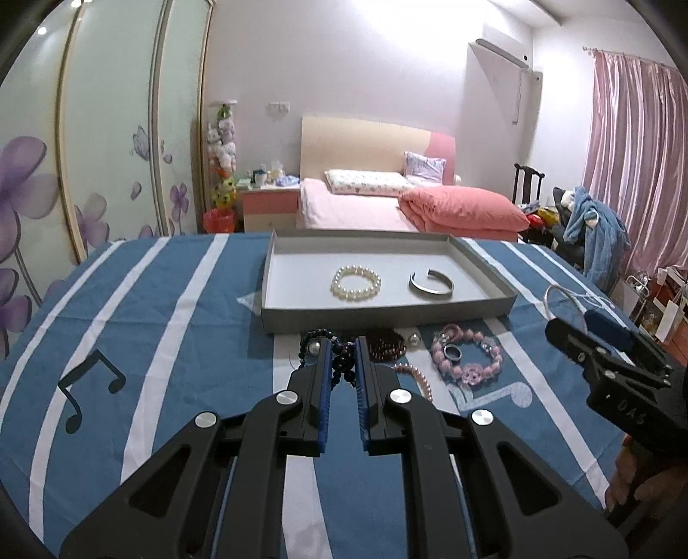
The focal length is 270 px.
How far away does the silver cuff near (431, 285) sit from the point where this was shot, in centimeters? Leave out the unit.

37.0

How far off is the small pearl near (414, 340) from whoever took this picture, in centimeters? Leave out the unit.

26.7

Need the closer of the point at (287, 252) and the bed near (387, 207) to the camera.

point at (287, 252)

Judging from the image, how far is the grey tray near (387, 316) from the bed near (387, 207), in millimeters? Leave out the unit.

1546

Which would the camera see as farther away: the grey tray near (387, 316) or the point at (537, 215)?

point at (537, 215)

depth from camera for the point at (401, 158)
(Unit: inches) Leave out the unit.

85.4

